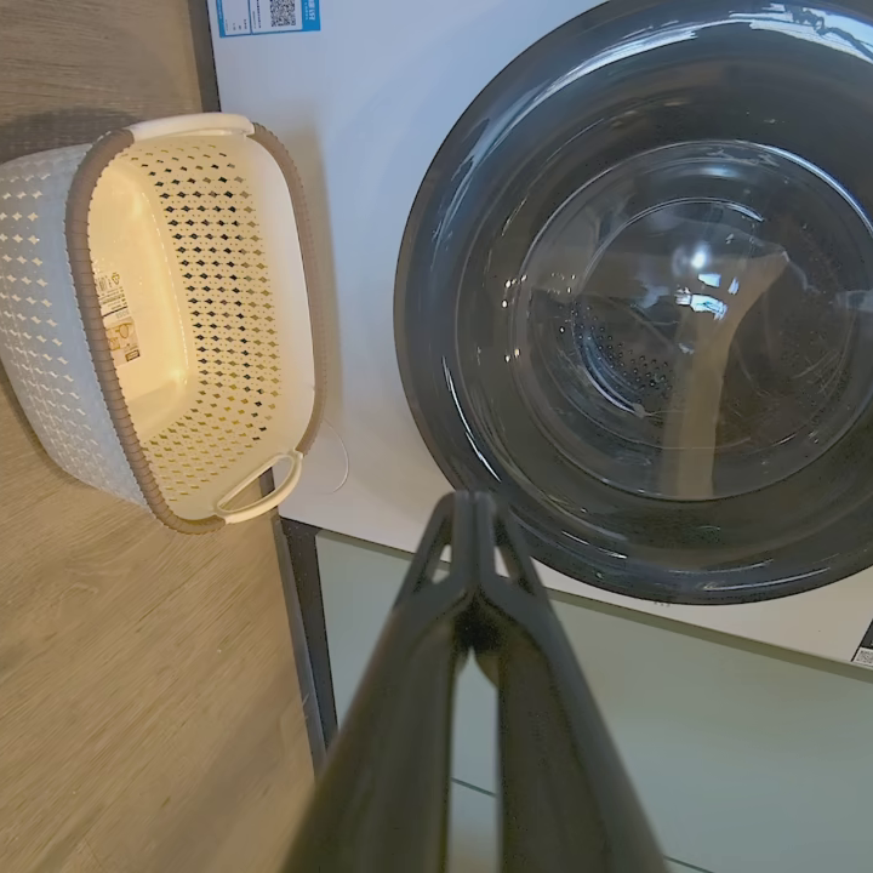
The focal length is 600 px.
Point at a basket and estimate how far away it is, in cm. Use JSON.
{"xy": [132, 238], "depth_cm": 55.3}
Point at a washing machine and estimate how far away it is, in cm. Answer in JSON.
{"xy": [779, 277], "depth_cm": 49.3}
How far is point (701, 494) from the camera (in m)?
0.549
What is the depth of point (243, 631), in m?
0.853
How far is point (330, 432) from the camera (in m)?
0.685
